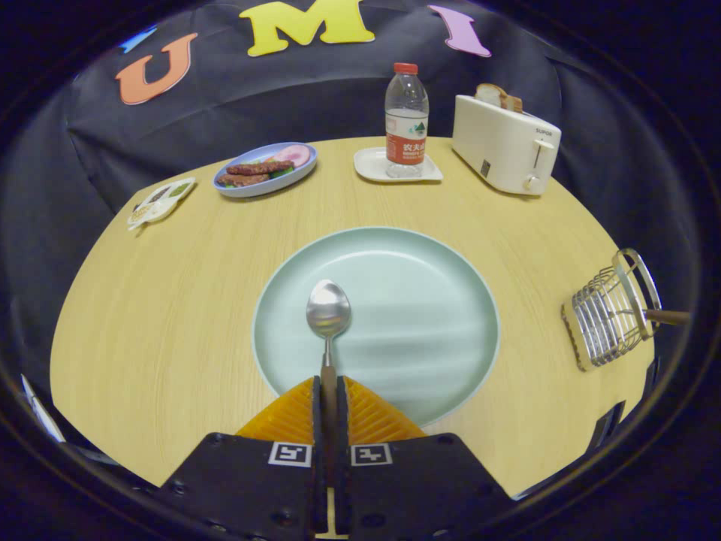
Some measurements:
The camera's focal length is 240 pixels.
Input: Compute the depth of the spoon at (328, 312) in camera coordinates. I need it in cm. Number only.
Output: 21.0
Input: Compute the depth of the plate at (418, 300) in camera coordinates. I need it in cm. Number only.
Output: 22.5
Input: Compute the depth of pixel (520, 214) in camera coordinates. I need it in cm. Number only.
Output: 31.5
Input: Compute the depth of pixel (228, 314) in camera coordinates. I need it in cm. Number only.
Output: 22.1
